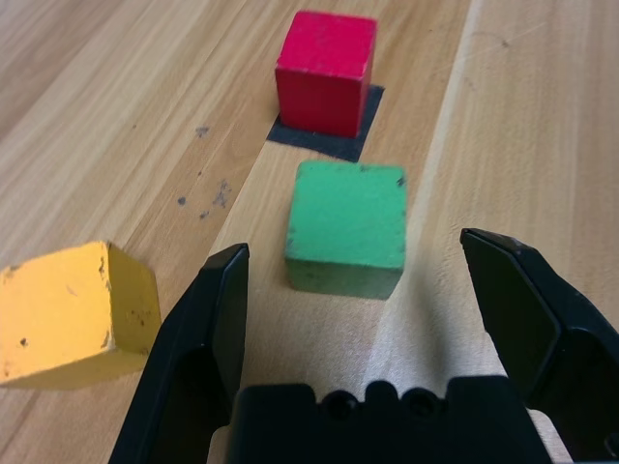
<question>Let's figure out how wide the green block near x=346, y=227 is. Answer in millimeters. Leave out the unit.</question>
<answer>40</answer>
<question>What is the distance between the camera and the red block near x=323, y=72? Answer in millimeters. Leave out the unit.</question>
<answer>164</answer>
<question>Looking at this photo, what's the depth of the yellow block near x=80, y=318? Answer in millimeters. Leave out the unit.</question>
<answer>121</answer>
<question>what's the real distance the yellow block near x=80, y=318 to the green block near x=346, y=227
Answer in millimeters. Leave out the unit.</question>
<answer>91</answer>
